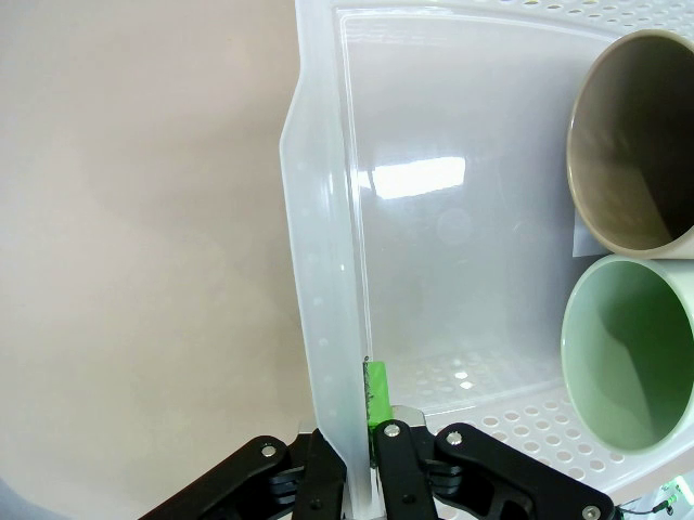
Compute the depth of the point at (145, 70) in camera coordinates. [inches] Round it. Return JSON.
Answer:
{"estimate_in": 6}
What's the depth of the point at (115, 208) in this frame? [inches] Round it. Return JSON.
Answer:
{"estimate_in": 7}
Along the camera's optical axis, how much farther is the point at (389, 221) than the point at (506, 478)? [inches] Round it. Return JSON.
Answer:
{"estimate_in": 4}
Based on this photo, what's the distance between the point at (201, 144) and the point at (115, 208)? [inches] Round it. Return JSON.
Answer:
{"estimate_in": 2}
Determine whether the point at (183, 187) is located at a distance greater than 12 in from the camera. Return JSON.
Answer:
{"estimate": false}
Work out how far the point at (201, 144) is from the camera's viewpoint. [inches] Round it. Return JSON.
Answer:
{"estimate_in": 7}
